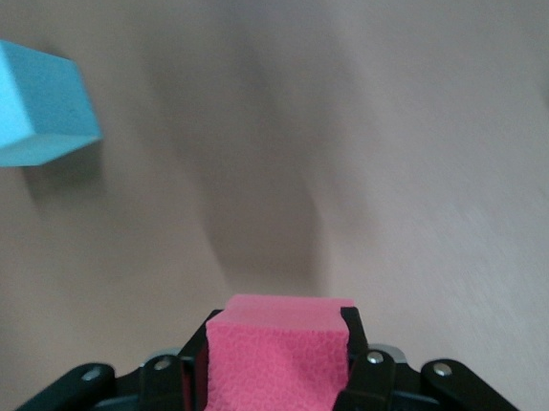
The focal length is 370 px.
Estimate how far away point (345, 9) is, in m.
0.23
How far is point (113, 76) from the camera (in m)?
0.26
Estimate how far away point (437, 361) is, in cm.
11.0
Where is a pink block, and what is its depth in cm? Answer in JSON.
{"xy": [277, 347], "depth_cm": 12.5}
